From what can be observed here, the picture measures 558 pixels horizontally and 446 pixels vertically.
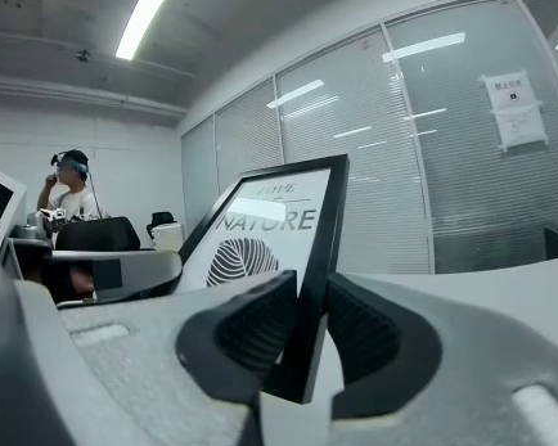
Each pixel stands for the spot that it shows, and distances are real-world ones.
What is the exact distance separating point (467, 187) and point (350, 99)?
1.068 m

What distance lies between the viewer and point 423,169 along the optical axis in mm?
1031

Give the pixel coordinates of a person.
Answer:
(67, 192)

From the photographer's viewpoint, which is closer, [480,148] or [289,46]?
[480,148]

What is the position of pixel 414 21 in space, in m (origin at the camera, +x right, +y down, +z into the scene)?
(0.990, -1.463, 0.735)

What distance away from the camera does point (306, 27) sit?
1.308 m

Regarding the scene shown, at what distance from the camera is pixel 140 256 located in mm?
127

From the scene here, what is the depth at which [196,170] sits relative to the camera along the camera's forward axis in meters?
2.935

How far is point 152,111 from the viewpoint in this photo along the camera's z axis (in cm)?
266.1

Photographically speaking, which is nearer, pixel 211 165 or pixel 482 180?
pixel 482 180

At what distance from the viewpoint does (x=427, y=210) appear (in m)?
1.068

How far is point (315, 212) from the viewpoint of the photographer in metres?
0.146

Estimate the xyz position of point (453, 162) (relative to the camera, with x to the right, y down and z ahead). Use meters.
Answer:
(1.099, -0.332, 0.903)

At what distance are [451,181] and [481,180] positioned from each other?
7.69 inches

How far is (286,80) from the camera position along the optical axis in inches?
62.80

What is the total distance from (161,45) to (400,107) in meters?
3.604

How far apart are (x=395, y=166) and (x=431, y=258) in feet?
2.275

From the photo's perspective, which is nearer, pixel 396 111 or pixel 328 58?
pixel 396 111
